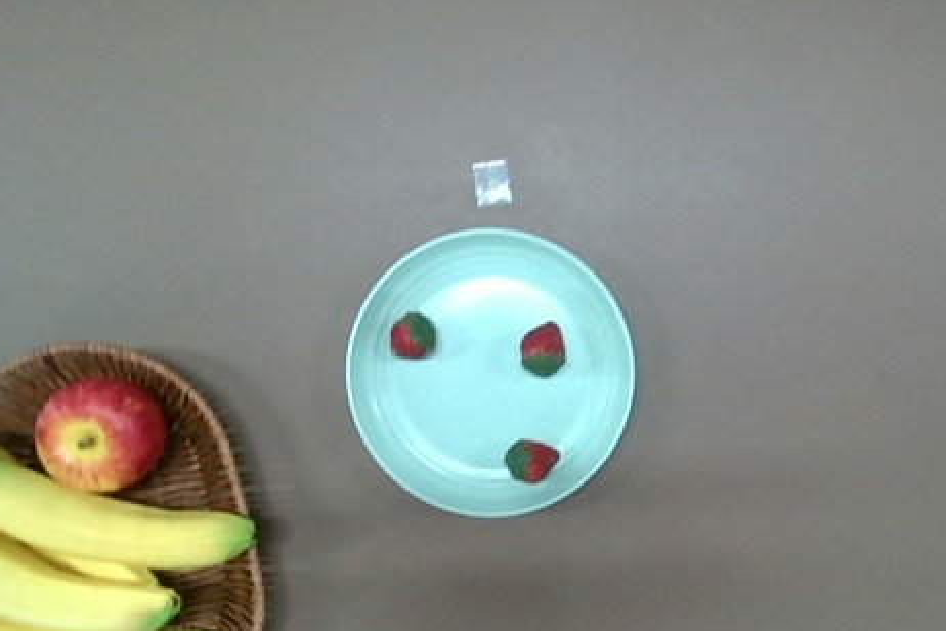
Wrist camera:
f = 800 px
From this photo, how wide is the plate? About 19.8 centimetres
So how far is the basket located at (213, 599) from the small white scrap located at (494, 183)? About 36.0 centimetres
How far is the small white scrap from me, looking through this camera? About 55.6 centimetres
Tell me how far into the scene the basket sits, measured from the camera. About 57.1 centimetres
